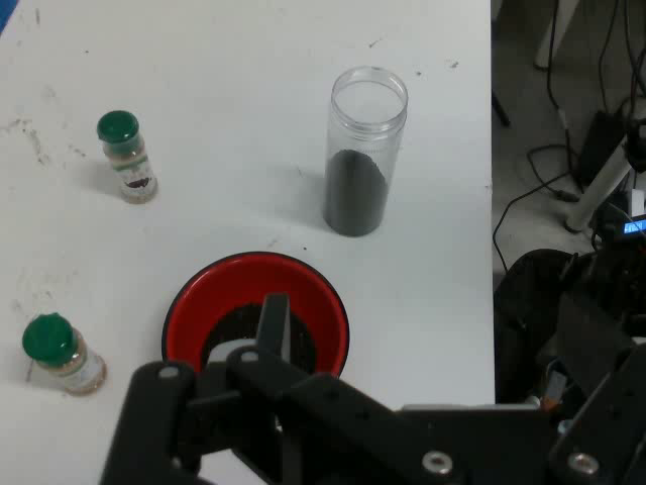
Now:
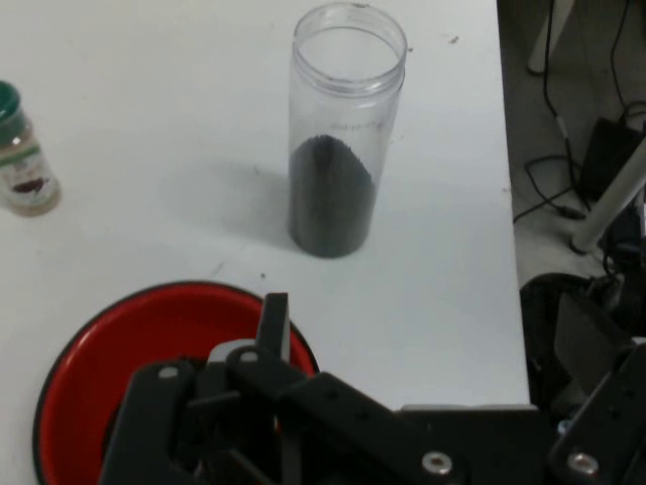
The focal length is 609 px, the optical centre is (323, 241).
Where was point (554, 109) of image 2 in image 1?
[556, 103]
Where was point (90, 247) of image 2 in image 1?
[181, 226]
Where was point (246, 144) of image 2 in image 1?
[291, 150]
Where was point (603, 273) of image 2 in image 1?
[591, 249]
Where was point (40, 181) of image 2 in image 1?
[147, 179]
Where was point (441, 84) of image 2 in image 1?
[442, 102]
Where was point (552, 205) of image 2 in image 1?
[549, 189]
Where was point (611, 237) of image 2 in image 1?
[601, 218]
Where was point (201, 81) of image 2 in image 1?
[256, 99]
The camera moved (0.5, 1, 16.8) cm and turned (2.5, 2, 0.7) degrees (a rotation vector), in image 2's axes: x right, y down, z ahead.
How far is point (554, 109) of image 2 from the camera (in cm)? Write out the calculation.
Same point in image 1: (556, 103)
Lens distortion: small
Without the rotation = (556, 103) rotated by (-2.5, -2, -0.7) degrees = (529, 130)
Parallax in x = 529 - 554 = -25 px
Pixels from centre = 529 - 323 = 206 px
Depth = (focal length · move right - pixels from centre · move ahead) / parallax = (609 · 0.5 - 206 · 16.8) / (-25) = (304.5 - 3460.8) / (-25) = -3156.3 / (-25) = 126.3 cm
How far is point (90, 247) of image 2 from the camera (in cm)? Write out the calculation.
Same point in image 1: (181, 226)
Lens distortion: small
Without the rotation = (181, 226) rotated by (-2.5, -2, -0.7) degrees = (158, 254)
Parallax in x = 158 - 90 = 68 px
Pixels from centre = 158 - 323 = -165 px
Depth = (focal length · move right - pixels from centre · move ahead) / parallax = (609 · 0.5 - (-165) · 16.8) / 68 = (304.5 - (-2772)) / 68 = 3076.5 / 68 = 45.2 cm
